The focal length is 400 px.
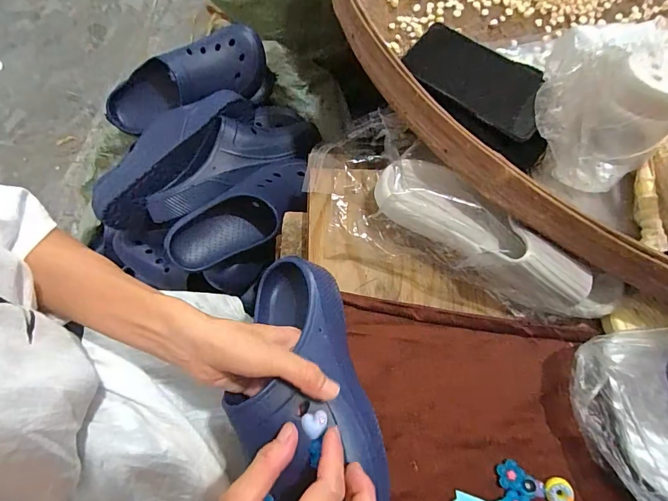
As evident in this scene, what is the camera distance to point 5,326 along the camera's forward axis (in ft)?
0.82

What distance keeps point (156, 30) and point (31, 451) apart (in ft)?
5.38

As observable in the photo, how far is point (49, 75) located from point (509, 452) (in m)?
1.80

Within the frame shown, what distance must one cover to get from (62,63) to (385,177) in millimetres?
1609

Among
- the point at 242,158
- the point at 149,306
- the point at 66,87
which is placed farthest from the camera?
the point at 66,87

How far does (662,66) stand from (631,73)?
2.6 cm

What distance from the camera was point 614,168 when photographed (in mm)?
400

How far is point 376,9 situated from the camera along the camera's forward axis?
0.53 meters

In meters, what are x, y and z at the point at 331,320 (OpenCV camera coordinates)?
(-0.002, 0.063, 0.357)

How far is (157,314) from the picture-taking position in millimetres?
306

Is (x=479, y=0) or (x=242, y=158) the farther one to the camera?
(x=242, y=158)

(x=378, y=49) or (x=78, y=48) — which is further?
(x=78, y=48)

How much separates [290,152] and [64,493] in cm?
51.8

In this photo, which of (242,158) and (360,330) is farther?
(242,158)

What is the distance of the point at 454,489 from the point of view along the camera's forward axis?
0.37 metres

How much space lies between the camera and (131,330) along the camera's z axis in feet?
1.03

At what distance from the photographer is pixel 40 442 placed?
0.25 m

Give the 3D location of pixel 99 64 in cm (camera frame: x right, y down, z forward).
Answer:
(-86.7, -68.7, 146.1)

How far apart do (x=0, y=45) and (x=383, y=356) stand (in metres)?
1.89

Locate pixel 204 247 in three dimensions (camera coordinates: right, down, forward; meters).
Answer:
(-0.192, -0.005, 0.587)

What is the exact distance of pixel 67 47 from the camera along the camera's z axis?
149.0cm

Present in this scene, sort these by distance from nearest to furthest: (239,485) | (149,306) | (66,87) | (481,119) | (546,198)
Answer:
1. (239,485)
2. (149,306)
3. (546,198)
4. (481,119)
5. (66,87)

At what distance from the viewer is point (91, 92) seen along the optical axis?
1373 mm
